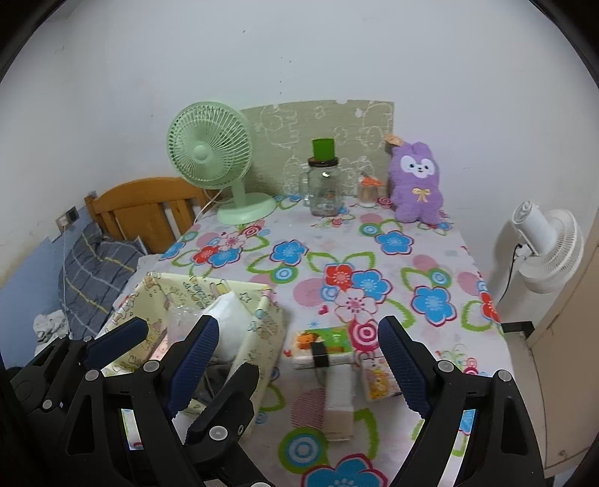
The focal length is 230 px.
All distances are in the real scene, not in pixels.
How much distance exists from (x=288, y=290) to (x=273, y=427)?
0.729 ft

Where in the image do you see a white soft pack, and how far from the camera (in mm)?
[228,318], 246 mm

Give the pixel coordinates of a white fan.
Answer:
(546, 247)

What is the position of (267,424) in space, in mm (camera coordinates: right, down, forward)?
(-34, 190, 210)

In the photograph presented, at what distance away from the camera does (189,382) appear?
75 millimetres

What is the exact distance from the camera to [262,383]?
22.2 centimetres

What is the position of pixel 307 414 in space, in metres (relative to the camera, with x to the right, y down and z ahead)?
(0.012, 0.179, 0.217)

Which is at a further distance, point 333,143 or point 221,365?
point 333,143

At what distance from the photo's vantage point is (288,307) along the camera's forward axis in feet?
1.154

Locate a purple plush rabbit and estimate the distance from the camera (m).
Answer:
[417,187], 0.477 m

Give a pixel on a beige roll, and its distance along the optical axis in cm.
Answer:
[338,397], 21.8 cm

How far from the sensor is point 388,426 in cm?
19.0

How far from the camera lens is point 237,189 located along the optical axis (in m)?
0.600

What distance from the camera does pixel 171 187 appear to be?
2.423 ft

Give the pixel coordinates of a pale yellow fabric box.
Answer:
[262,345]

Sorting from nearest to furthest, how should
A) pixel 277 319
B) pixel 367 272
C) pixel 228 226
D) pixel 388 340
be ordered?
pixel 388 340 → pixel 277 319 → pixel 367 272 → pixel 228 226

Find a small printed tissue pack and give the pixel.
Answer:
(322, 345)

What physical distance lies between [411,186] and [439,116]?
9.65 inches

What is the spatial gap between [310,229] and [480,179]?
0.558m

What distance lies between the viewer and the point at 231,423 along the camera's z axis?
6.9 cm

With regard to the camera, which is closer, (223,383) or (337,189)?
(223,383)

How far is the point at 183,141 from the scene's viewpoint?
422 mm

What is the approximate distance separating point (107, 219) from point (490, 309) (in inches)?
61.56
